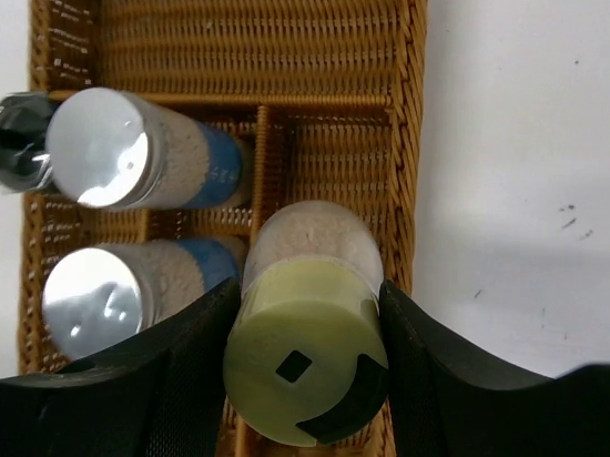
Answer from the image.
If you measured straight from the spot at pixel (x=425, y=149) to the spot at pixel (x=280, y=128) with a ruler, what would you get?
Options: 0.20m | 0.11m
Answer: 0.11m
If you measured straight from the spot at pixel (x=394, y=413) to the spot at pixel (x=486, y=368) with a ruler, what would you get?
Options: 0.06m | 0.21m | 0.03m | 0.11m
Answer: 0.03m
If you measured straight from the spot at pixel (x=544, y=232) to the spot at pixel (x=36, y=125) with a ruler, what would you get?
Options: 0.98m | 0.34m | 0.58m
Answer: 0.34m
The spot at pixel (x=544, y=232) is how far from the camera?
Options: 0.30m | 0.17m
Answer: 0.30m
